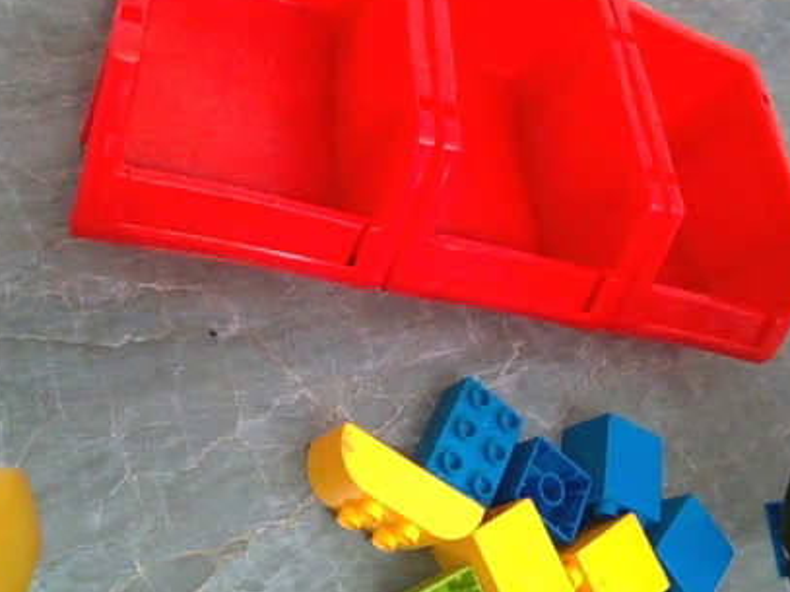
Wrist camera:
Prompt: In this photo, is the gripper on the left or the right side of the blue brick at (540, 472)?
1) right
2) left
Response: 2

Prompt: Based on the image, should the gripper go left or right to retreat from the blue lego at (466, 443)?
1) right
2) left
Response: 2

